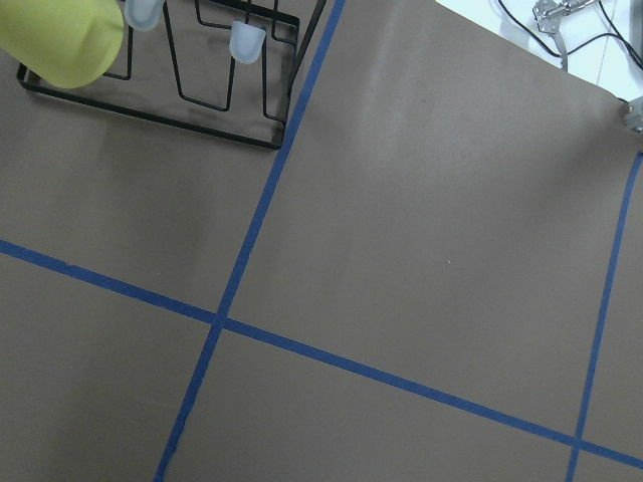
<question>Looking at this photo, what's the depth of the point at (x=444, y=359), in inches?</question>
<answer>18.5 in</answer>
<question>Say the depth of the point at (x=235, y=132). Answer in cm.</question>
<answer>43.9 cm</answer>
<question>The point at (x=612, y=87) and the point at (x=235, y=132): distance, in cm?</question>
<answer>55.7 cm</answer>
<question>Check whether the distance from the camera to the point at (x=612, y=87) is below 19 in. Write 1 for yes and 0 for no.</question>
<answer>0</answer>
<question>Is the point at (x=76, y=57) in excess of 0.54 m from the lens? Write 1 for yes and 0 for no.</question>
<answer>0</answer>
